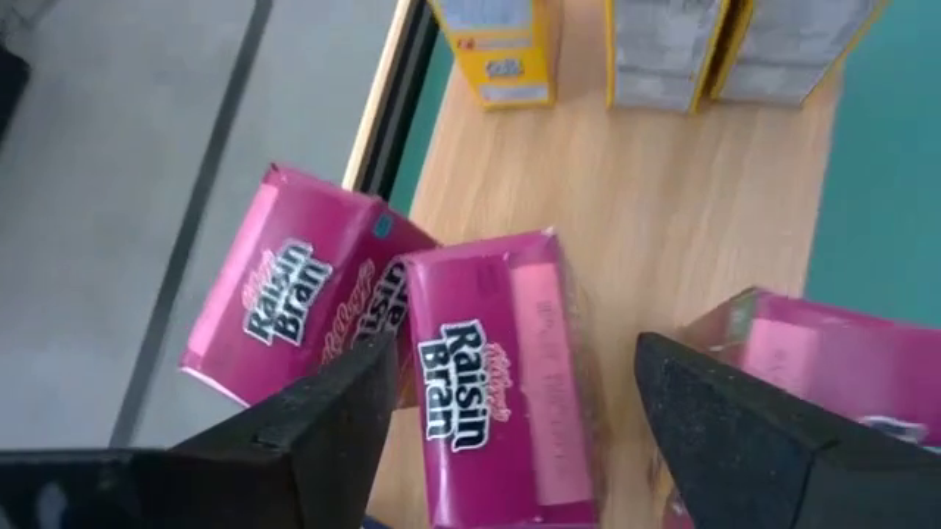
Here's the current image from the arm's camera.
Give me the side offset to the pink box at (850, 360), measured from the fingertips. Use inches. 2.6 inches right
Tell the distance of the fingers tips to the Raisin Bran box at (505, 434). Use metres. Around 0.019 metres
